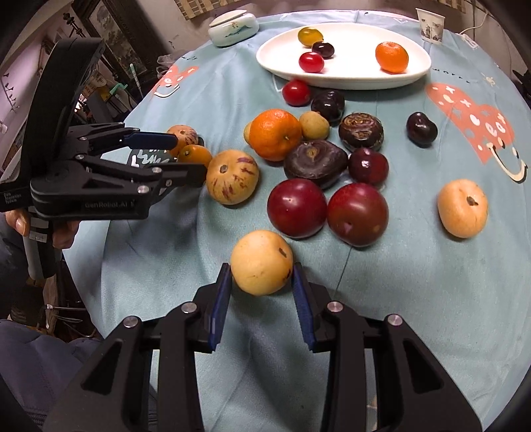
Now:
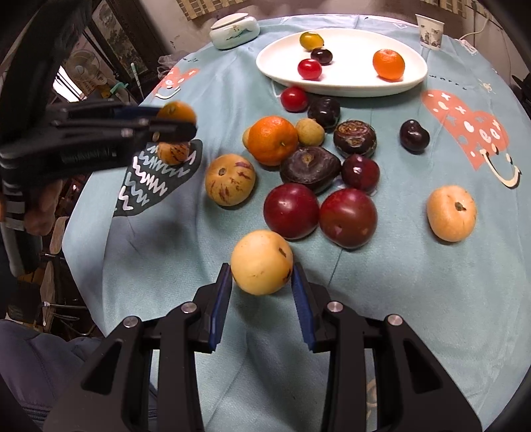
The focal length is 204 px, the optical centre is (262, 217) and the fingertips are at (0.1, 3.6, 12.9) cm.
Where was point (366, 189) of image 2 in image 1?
[375, 184]
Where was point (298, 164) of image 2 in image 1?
[303, 159]
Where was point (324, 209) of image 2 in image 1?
[332, 206]
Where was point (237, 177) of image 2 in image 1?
[240, 173]
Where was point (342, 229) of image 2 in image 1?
[352, 226]
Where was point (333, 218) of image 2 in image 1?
[342, 214]
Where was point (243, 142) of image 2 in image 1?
[244, 137]
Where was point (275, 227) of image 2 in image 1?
[279, 225]
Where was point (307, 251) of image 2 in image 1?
[315, 250]
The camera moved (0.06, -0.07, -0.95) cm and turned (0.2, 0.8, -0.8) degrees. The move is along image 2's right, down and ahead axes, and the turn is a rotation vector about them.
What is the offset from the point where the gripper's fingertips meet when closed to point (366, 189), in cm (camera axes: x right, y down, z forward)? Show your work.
Match in image 1: (375, 184)
Lens distortion: too large to triangulate
Depth ≈ 13.8 cm
Right of the camera ≈ 7.7 cm
Down from the camera ≈ -2.1 cm
From the fingertips = (right, down, depth) − fingertips = (7.7, -2.1, 13.8) − (0.1, 3.6, 12.9) = (7.6, -5.7, 0.9) cm
Between the fingers? no
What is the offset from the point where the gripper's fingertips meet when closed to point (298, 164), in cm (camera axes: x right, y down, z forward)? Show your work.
Match in image 1: (303, 159)
Lens distortion: small
With the camera's turn undone = (303, 159) rotated by (-0.2, -0.8, 0.8) degrees = (301, 160)
Parallax in y = 160 − 164 = -4 px, too small to triangulate
Depth ≈ 15.5 cm
Right of the camera = (x − centre x) × depth / focal length = (298 − 262) × 15.5 / 204 = 2.7 cm
Down from the camera = (y − centre y) × depth / focal length = (164 − 217) × 15.5 / 204 = -4.0 cm
From the fingertips = (right, down, depth) − fingertips = (2.7, -4.0, 15.5) − (0.1, 3.6, 12.9) = (2.6, -7.6, 2.6) cm
Between the fingers? no
